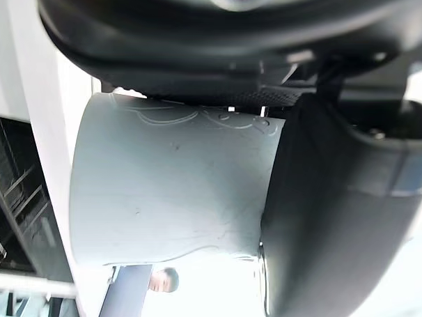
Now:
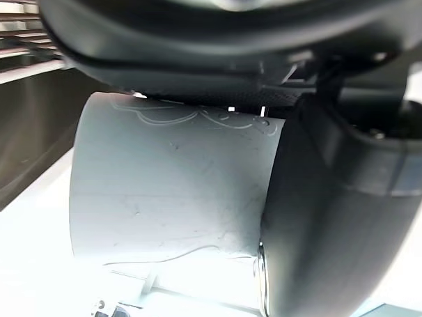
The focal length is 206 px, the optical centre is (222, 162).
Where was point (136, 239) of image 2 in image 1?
moved
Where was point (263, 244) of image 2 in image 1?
on the gripper
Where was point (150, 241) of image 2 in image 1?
moved
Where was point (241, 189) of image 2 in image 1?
moved
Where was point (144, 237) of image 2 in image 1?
moved
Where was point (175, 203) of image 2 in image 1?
moved
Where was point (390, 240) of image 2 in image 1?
on the gripper
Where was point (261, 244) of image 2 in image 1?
on the gripper
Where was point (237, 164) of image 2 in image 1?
moved
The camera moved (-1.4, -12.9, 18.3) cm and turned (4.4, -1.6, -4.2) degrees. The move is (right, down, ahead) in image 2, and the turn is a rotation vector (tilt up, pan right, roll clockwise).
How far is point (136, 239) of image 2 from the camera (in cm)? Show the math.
Same point in image 1: it moved, so can't triangulate
Depth ~ 7.4 cm
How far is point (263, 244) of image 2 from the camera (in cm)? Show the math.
Same point in image 1: it moves with the camera, so can't triangulate
Depth ~ 7.4 cm
